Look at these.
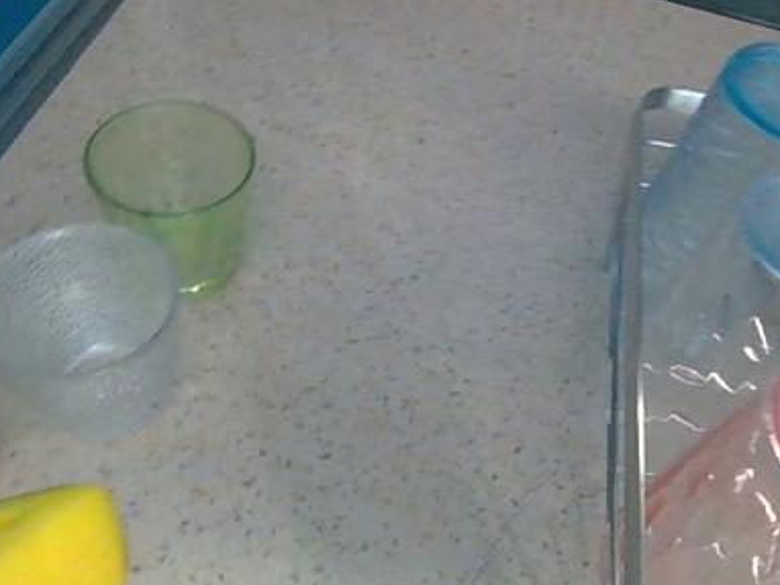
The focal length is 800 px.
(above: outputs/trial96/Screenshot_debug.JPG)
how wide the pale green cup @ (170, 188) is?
~8.3 centimetres
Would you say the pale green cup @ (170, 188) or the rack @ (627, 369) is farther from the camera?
the pale green cup
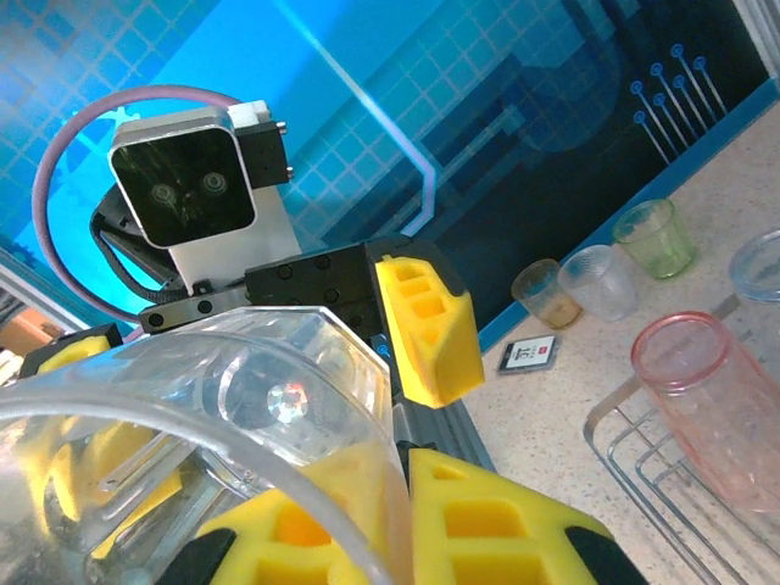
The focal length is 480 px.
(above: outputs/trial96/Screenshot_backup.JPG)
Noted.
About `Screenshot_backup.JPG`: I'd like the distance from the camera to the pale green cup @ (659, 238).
~53.5 centimetres
